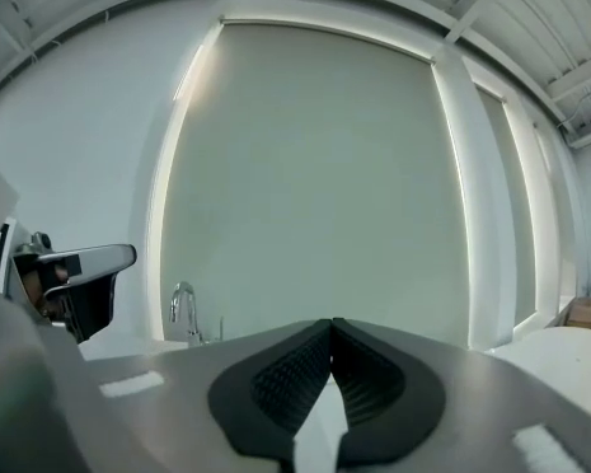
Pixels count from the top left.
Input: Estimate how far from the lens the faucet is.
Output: 19.5 inches
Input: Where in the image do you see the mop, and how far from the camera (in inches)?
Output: mop not visible
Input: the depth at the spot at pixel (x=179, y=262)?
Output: 29.2 inches
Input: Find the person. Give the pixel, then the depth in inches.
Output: not found
